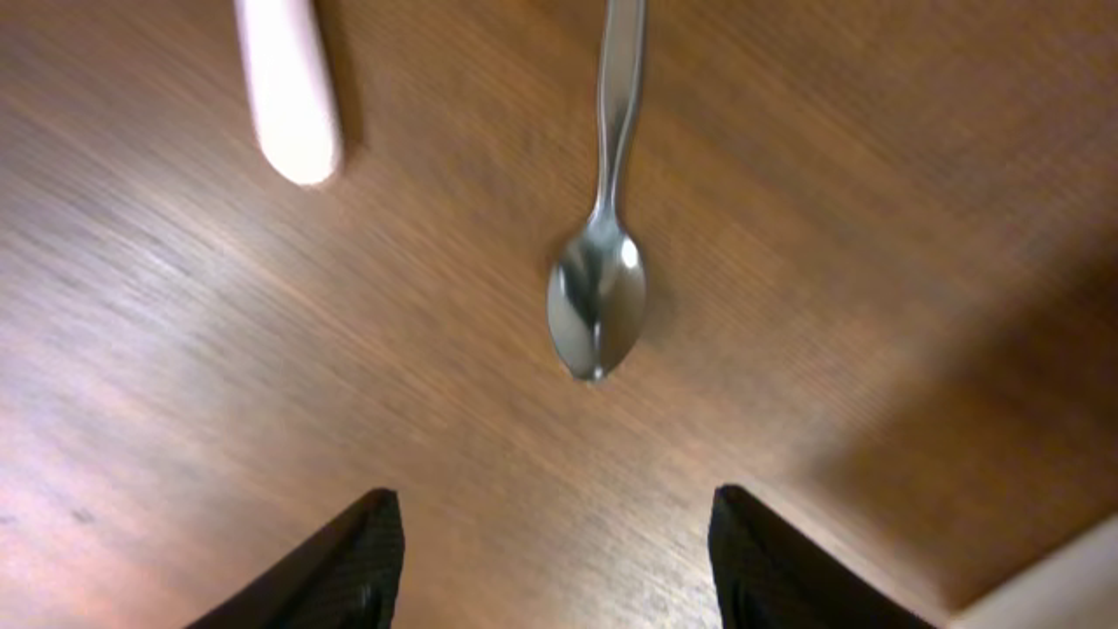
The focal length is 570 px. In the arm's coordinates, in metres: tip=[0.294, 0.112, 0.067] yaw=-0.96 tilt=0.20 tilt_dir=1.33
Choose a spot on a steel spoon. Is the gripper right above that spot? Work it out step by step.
Steel spoon: pixel (596, 285)
Spot straight below the gripper: (590, 362)
Gap right in the picture: about 0.001 m
Gap up in the picture: about 0.022 m
Picture right, in the arm's axes = (cos(yaw), sin(yaw)) = (cos(-0.96), sin(-0.96)) = (0.574, -0.819)
Picture up, in the arm's axes = (-sin(yaw), cos(yaw)) = (0.819, 0.574)
Move = gap right * picture right + gap up * picture up = 0.001 * (0.574, -0.819) + 0.022 * (0.819, 0.574) = (0.019, 0.012) m
Goal = tip + move = (0.294, 0.112) + (0.019, 0.012) = (0.313, 0.124) m
Distance to move = sqrt(0.019^2 + 0.012^2) = 0.022 m
Lined up (within 0.02 m)? 0.022 >= 0.02, so no
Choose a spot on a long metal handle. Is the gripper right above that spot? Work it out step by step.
Long metal handle: pixel (622, 42)
Spot straight below the gripper: (590, 362)
Gap right in the picture: about 0.005 m
Gap up in the picture: about 0.084 m
Picture right, in the arm's axes = (cos(yaw), sin(yaw)) = (cos(-0.96), sin(-0.96)) = (0.574, -0.819)
Picture up, in the arm's axes = (-sin(yaw), cos(yaw)) = (0.819, 0.574)
Move = gap right * picture right + gap up * picture up = 0.005 * (0.574, -0.819) + 0.084 * (0.819, 0.574) = (0.072, 0.044) m
Goal = tip + move = (0.294, 0.112) + (0.072, 0.044) = (0.366, 0.156) m
Distance to move = sqrt(0.072^2 + 0.044^2) = 0.084 m
Lined up (within 0.02 m)? 0.084 >= 0.02, so no
